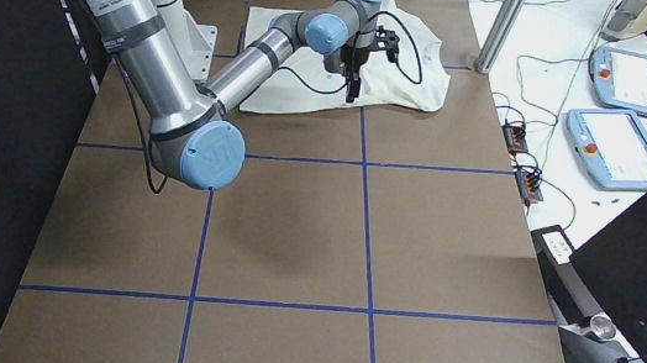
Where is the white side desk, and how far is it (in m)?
(538, 63), 1.619 m
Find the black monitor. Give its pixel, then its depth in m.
(630, 264), 0.862 m
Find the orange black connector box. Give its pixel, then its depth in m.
(514, 135), 1.381 m
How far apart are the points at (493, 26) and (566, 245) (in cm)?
64.2
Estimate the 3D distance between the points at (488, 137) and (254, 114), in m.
0.668
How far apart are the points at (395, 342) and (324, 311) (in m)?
0.162
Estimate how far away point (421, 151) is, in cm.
126.3
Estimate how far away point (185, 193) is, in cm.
118.3
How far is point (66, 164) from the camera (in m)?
1.242
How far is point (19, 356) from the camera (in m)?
0.952
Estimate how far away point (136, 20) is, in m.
0.633
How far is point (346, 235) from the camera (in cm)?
111.5
